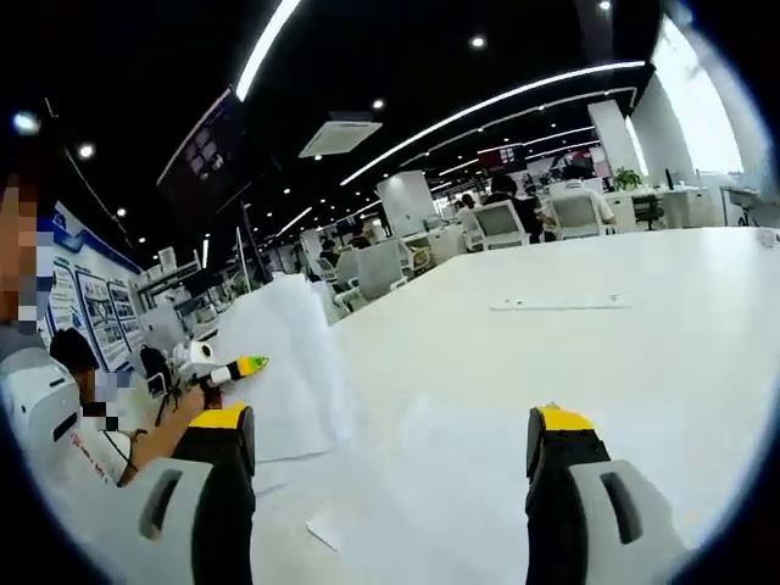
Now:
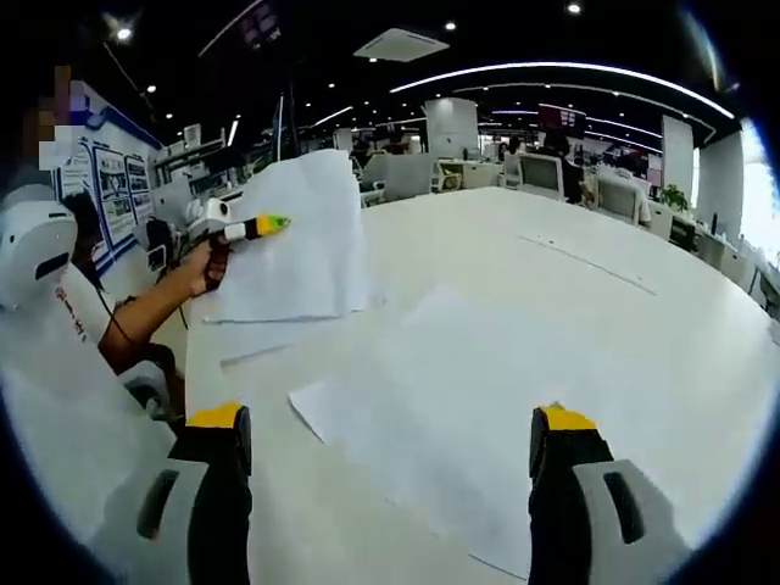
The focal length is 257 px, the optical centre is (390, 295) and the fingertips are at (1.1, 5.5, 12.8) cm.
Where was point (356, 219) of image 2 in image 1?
[328, 347]
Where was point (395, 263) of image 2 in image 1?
[373, 381]
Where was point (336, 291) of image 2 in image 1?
[324, 425]
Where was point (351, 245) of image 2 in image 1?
[329, 375]
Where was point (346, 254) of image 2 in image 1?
[326, 384]
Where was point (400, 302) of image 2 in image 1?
[386, 421]
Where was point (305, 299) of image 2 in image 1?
[297, 435]
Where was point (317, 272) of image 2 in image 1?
[303, 410]
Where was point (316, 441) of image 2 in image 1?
[335, 556]
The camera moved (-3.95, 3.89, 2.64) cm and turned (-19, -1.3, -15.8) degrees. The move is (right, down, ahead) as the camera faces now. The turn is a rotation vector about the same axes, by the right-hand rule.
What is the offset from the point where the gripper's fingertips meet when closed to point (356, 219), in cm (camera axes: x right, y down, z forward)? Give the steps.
In image 1: (328, 347)
Lens distortion: too large to triangulate
Depth ≈ 32.4 cm
Right of the camera ≈ -4.5 cm
Down from the camera ≈ -9.9 cm
From the fingertips = (right, down, depth) - fingertips = (-4.5, -9.9, 32.4) - (1.1, 5.5, 12.8) = (-5.6, -15.4, 19.6) cm
Between the fingers? no
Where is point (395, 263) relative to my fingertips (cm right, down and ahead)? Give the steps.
In image 1: (373, 381)
Lens distortion: too large to triangulate
Depth ≈ 37.5 cm
Right of the camera = (x - centre x) · depth / focal length = (395 - 390) · 37.5 / 257 = 0.7 cm
Down from the camera = (y - centre y) · depth / focal length = (263 - 295) · 37.5 / 257 = -4.7 cm
From the fingertips = (right, down, depth) - fingertips = (0.7, -4.7, 37.5) - (1.1, 5.5, 12.8) = (-0.4, -10.2, 24.7) cm
Between the fingers? no
